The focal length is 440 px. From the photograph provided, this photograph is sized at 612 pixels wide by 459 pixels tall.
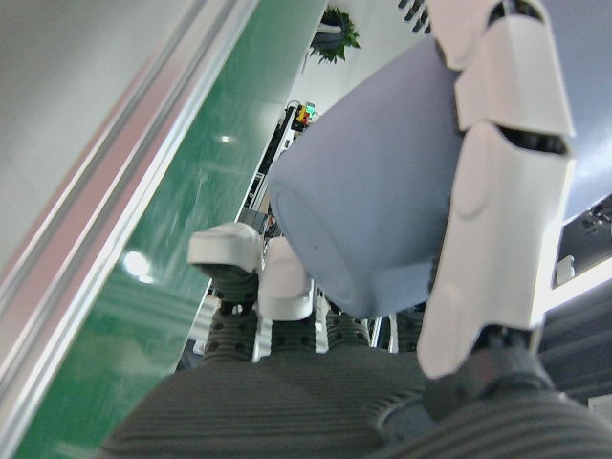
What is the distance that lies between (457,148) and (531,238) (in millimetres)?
35

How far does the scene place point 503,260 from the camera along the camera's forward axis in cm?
7.7

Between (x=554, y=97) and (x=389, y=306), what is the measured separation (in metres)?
0.067

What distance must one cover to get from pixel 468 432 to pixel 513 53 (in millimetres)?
68

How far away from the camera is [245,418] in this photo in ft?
0.306

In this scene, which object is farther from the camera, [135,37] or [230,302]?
[135,37]

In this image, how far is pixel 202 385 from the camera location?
10.3cm

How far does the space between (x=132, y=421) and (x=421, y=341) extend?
0.064m

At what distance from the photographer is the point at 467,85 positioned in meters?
0.090

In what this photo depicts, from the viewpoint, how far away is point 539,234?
0.077 metres

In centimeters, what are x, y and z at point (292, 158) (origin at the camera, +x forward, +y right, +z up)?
(12.0, -0.4, 2.0)

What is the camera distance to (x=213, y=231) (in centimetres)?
16.1

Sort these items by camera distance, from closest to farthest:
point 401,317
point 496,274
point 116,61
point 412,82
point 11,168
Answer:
point 496,274 → point 412,82 → point 401,317 → point 11,168 → point 116,61

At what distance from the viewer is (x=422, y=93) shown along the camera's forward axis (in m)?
0.107

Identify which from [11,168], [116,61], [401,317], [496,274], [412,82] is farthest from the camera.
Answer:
[116,61]

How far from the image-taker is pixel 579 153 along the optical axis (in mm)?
112

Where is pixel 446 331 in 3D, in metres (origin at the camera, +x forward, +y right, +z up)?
(0.082, 0.026, -0.018)

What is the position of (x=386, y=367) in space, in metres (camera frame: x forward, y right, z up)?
(0.108, 0.019, -0.033)

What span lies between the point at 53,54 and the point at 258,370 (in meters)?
0.473

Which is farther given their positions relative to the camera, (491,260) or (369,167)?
(369,167)

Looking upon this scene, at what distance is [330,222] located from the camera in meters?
0.115

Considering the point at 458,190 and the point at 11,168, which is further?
the point at 11,168

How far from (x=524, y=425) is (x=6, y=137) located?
0.491m
